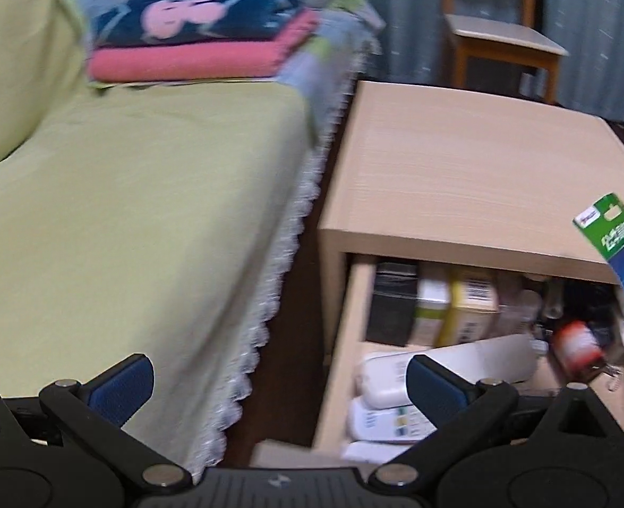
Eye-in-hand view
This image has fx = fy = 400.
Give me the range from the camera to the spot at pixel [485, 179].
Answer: 35.3 cm
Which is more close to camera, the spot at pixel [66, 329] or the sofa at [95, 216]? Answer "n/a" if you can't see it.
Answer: The spot at pixel [66, 329]
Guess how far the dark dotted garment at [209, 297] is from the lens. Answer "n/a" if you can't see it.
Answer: n/a
